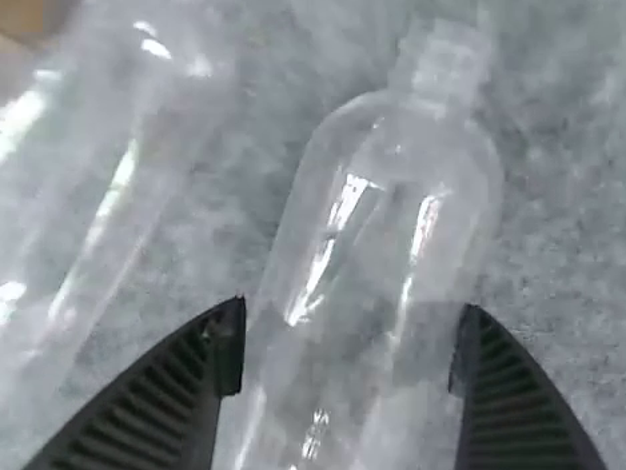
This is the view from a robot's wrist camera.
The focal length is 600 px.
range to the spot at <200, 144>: 0.15 m
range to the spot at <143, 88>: 0.15 m
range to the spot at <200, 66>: 0.15 m
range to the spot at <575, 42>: 0.15 m
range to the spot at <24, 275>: 0.15 m
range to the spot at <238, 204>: 0.15 m
